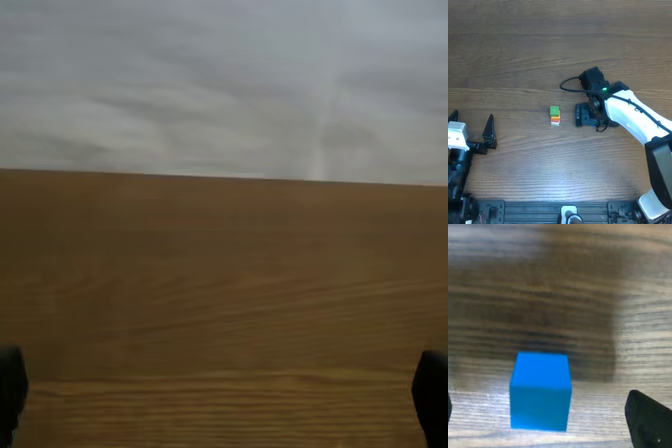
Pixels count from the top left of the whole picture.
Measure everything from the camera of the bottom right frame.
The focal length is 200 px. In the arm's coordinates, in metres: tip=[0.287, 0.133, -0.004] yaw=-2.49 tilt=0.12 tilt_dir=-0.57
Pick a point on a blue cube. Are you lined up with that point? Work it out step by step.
Blue cube: at (541, 390)
Spot straight below the gripper: (537, 400)
Error right in the image ≈ 0.002 m
Error up in the image ≈ 0.015 m
Image right, in the arm's axes = (cos(yaw), sin(yaw)) = (cos(-2.49), sin(-2.49)) = (-0.795, -0.606)
Image up, in the arm's axes = (-sin(yaw), cos(yaw)) = (0.606, -0.795)
Move = error right · image right + error up · image up = 0.002 · (-0.795, -0.606) + 0.015 · (0.606, -0.795) = (0.007, -0.013) m
Goal = tip + move = (0.287, 0.133) + (0.007, -0.013) = (0.294, 0.120) m
Distance to move = √(0.007² + (-0.013)²) = 0.015 m
Lined up (within 0.02 m)? 0.015 < 0.02, so yes
